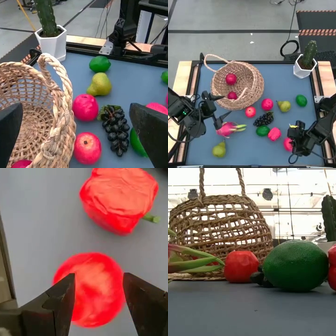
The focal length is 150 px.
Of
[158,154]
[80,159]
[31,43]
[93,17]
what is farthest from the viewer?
[93,17]

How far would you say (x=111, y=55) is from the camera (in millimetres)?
727

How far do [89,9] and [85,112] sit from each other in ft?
12.741

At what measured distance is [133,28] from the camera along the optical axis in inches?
25.04

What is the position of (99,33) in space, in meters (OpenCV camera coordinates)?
(0.265, -0.931, 2.848)

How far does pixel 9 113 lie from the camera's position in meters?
0.081

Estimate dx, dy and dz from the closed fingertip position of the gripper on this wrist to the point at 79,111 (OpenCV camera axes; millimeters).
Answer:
(-8, 61, 342)

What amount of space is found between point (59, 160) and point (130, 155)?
229mm

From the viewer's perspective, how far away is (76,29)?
302.1cm

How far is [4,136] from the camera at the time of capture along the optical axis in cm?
7.5

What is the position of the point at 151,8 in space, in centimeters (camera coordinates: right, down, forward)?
(45.2, -51.3, 110.0)

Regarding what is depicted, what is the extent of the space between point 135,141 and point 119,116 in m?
0.082

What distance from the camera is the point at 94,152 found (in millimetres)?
363

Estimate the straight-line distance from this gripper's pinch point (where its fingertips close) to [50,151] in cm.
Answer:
14.4

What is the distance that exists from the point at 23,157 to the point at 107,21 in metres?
3.273

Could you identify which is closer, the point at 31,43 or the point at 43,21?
the point at 43,21

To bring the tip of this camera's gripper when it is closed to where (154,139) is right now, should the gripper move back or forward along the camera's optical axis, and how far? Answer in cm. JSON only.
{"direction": "back", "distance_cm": 2.1}

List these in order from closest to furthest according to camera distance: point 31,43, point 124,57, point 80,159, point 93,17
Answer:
point 80,159, point 124,57, point 31,43, point 93,17

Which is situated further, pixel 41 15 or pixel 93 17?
pixel 93 17

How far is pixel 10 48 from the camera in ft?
8.563

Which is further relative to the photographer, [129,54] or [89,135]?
[129,54]

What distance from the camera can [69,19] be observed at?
344.6 cm

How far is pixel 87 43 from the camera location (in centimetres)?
85.4

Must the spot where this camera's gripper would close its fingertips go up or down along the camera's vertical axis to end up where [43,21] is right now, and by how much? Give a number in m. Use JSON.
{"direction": "up", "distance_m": 0.283}

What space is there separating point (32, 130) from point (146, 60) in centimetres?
54.4

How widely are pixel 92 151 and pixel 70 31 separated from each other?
287.8 centimetres

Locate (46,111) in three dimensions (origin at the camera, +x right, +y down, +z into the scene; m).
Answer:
(-0.128, 0.093, 0.500)
